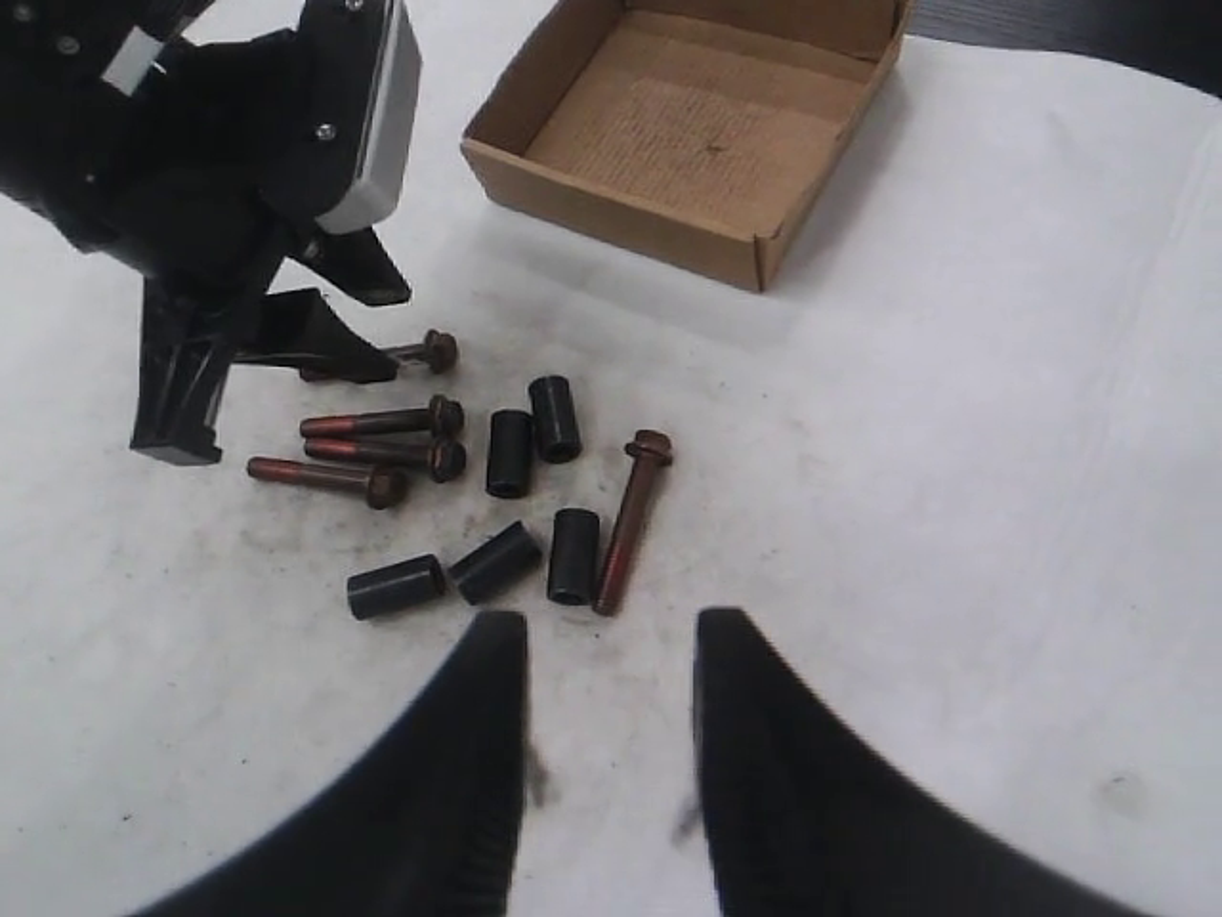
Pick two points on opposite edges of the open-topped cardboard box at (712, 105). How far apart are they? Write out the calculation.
Real span ≈ 16.5 cm
Edges: (527, 41), (843, 151)
Apparent span = √((843 - 527)² + (151 - 41)²) = 335 px
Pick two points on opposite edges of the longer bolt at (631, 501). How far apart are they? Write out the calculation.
Real span ≈ 7.5 cm
Edges: (594, 609), (656, 431)
Apparent span = √((656 - 594)² + (609 - 431)²) = 188 px
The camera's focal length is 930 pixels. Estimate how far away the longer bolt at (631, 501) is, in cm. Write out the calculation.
Depth = focal length · real span / apparent span = 930 · 7.5 / 188 = 37.1 cm
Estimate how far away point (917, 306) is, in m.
0.396
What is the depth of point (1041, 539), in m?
0.342
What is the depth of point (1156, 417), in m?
0.355
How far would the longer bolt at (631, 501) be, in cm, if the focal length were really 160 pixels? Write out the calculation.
Depth = focal length · real span / apparent span = 160 · 7.5 / 188 = 6.4 cm
